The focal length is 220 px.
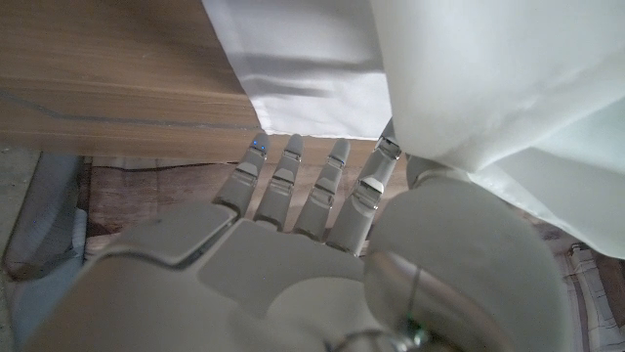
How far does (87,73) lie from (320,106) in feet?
0.634

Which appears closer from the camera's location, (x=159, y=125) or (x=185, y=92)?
(x=185, y=92)

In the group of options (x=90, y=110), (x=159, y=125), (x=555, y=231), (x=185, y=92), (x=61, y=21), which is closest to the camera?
(x=61, y=21)

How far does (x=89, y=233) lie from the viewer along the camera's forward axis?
463 millimetres

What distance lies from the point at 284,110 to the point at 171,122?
153mm

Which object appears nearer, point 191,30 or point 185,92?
point 191,30

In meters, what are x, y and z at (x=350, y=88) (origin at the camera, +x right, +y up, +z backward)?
(0.030, 0.077, -0.191)

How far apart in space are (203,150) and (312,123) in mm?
257

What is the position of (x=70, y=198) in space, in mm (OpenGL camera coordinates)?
(-530, -28, -467)

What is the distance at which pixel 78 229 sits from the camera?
1.497 ft

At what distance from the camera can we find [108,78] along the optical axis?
0.178m

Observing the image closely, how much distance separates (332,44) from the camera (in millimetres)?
137

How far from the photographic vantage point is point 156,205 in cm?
52.8

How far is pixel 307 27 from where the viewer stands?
125 millimetres

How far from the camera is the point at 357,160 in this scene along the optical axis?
0.499 meters

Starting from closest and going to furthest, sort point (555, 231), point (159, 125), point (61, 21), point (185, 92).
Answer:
point (61, 21) < point (185, 92) < point (159, 125) < point (555, 231)

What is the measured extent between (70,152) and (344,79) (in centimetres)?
58.8

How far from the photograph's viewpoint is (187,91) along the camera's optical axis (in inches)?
7.77

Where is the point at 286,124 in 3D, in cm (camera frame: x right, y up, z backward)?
(-3.8, 7.0, -27.6)

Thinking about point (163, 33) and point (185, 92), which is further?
point (185, 92)

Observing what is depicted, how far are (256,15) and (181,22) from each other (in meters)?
0.044

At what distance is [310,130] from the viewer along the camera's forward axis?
296 mm
